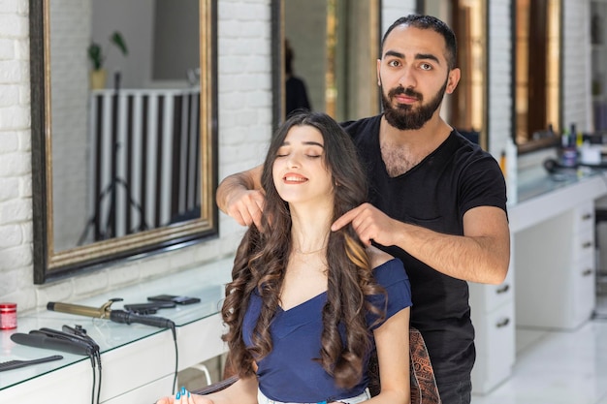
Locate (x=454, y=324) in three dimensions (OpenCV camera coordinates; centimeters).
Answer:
(32, 26, 219)

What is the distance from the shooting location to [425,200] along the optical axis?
2168 mm

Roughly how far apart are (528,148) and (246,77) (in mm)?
2962

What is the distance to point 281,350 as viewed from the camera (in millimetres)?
2025

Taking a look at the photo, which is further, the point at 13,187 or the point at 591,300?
the point at 591,300

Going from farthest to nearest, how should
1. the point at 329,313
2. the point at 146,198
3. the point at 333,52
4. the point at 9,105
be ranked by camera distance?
1. the point at 333,52
2. the point at 146,198
3. the point at 9,105
4. the point at 329,313

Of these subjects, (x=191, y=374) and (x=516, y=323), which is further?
(x=516, y=323)

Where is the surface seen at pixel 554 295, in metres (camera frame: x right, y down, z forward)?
(1.31, 0.49, 5.41)

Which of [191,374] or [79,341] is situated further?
[191,374]

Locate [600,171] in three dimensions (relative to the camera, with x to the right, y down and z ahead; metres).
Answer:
(1.67, -0.17, 5.83)

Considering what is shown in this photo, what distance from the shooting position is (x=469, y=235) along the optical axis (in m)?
2.04

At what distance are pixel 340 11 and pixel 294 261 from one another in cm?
261

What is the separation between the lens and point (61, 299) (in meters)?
2.74

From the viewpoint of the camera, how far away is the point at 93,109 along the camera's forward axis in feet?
9.77

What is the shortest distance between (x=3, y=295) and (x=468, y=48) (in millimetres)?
3568

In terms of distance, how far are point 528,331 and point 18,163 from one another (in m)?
3.49

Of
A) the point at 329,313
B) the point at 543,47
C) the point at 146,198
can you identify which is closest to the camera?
the point at 329,313

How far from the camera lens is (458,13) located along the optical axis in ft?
18.0

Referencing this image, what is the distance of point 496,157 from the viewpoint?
566 centimetres

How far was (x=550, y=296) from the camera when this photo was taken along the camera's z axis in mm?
5418

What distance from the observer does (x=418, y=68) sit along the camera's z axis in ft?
7.08

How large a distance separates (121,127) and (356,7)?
1.69 meters

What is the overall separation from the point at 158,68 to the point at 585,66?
4639 millimetres
